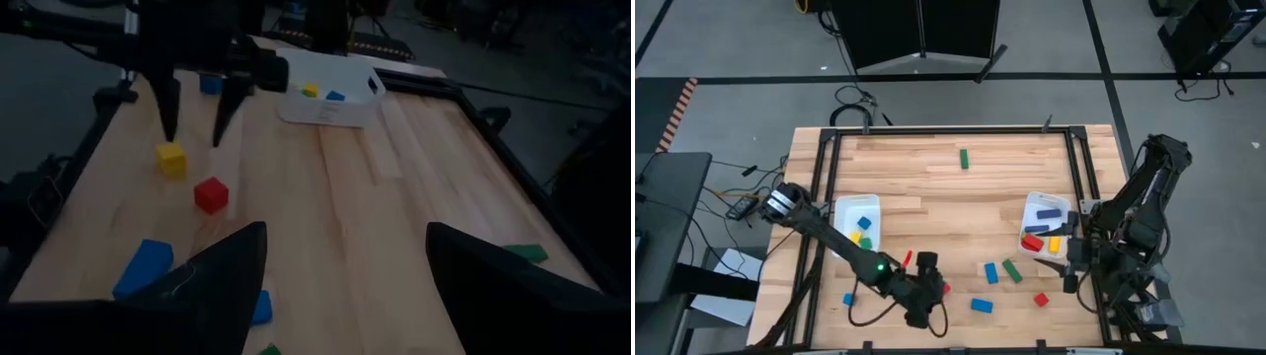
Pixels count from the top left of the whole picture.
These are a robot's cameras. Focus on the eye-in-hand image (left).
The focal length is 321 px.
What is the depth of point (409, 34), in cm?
400.1
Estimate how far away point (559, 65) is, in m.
4.451
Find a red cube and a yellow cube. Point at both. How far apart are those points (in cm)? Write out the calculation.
Red cube: at (210, 194), depth ≈ 39.4 cm
Yellow cube: at (169, 157), depth ≈ 42.3 cm
Gap in the image plane ≈ 7.9 cm
Depth gap = 42.3 − 39.4 = 2.9 cm
Distance = √(gap in the image plane² + depth gap²) = √(7.9² + 2.9²) = 8.4 cm
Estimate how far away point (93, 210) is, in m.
0.371
